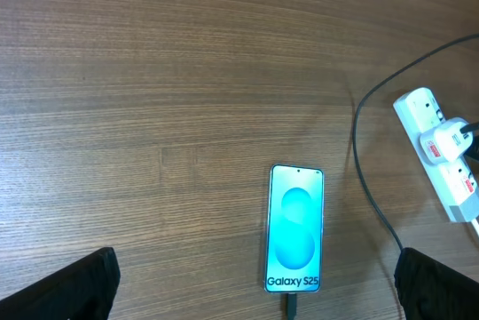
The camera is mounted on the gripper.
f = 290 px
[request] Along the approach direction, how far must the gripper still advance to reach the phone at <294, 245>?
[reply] Approx. 0.19 metres.
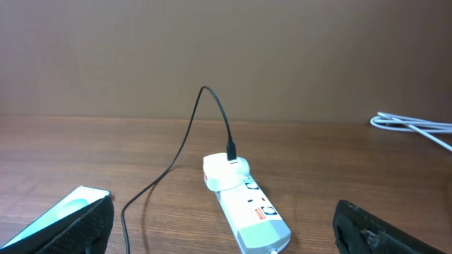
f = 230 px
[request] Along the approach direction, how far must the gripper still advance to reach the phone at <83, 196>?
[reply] Approx. 0.21 metres.
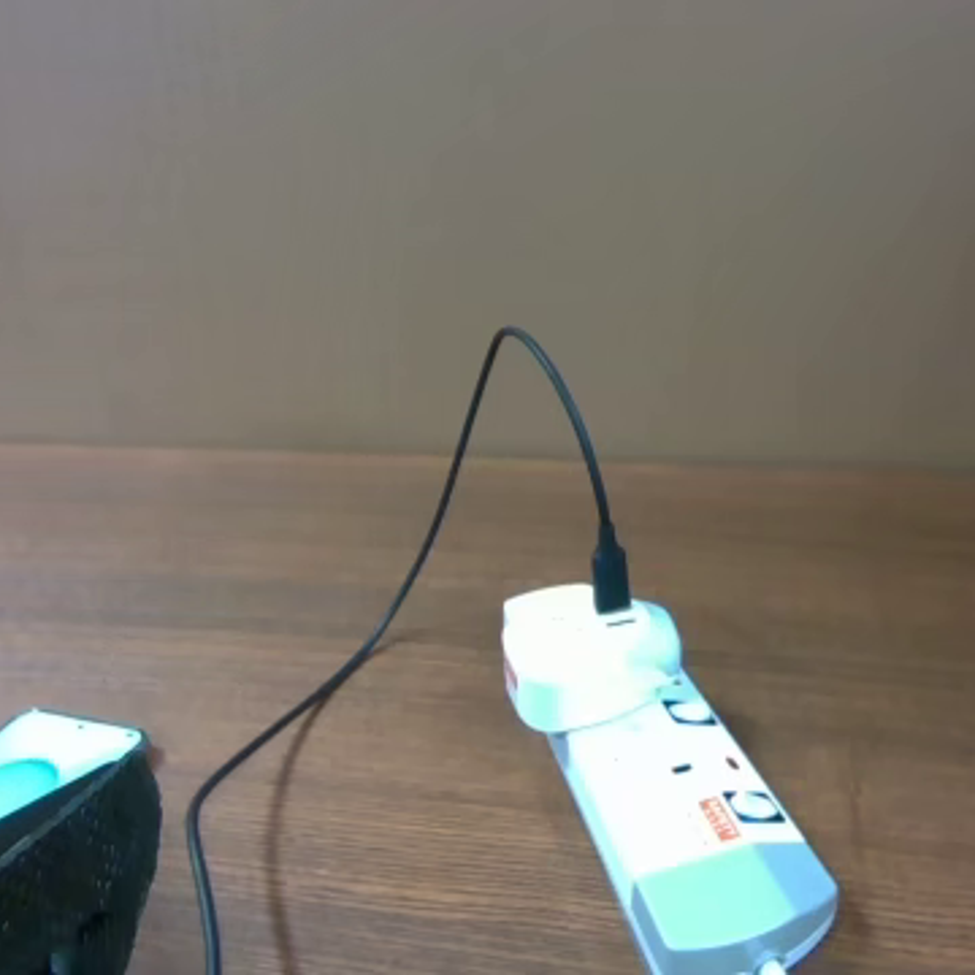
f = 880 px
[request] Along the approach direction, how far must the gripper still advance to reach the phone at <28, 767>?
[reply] Approx. 0.20 metres.
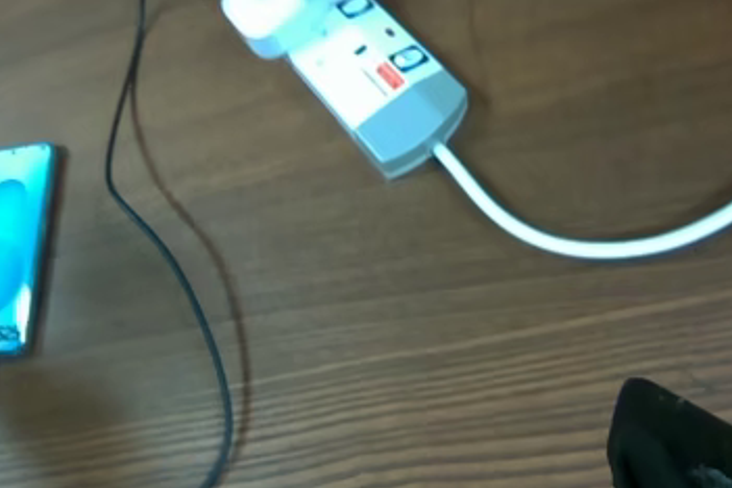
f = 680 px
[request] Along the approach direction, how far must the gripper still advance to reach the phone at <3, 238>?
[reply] Approx. 0.32 metres.
